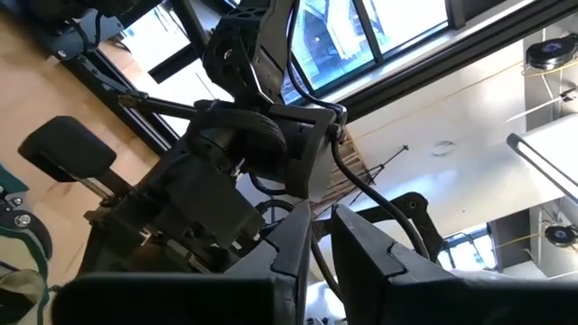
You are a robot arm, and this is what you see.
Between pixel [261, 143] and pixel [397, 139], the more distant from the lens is pixel [397, 139].
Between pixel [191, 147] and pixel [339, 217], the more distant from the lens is pixel [191, 147].
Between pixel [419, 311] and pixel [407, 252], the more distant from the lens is pixel [407, 252].
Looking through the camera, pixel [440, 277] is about 2.2 in away.
